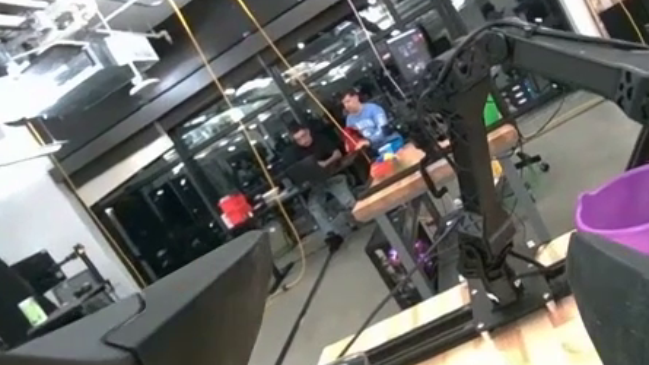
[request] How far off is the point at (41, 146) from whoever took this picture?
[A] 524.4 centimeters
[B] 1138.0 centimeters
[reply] [A] 524.4 centimeters
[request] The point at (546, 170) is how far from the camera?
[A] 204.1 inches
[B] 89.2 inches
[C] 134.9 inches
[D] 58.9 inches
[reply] [C] 134.9 inches
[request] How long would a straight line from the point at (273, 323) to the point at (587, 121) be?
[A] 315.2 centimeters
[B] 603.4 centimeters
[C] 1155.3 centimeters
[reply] [A] 315.2 centimeters
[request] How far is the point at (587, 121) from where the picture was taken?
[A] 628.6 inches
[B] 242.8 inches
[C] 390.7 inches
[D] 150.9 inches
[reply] [D] 150.9 inches
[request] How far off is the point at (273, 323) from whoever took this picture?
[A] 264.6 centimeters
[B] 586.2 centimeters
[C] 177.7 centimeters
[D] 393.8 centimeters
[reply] [D] 393.8 centimeters
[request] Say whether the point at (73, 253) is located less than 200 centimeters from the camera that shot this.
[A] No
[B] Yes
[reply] [A] No
